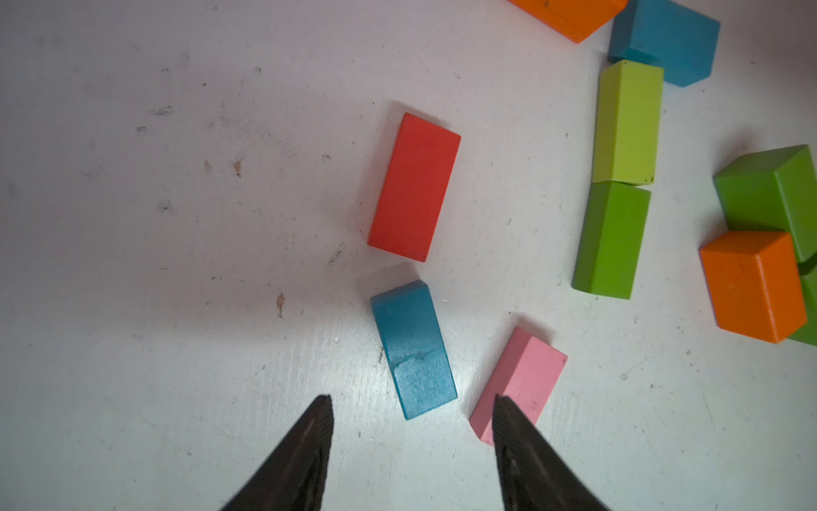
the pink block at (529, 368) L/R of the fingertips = right
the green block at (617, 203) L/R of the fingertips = right
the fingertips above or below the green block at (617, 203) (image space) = below
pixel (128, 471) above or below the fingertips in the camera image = below
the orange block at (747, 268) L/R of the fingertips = right
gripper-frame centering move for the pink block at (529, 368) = 6.5 centimetres to the right and 3.6 centimetres down
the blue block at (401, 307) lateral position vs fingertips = 0.4 centimetres to the left
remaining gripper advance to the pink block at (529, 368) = 5.0 centimetres
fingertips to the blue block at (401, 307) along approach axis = 5.0 centimetres
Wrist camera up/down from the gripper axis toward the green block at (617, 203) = up
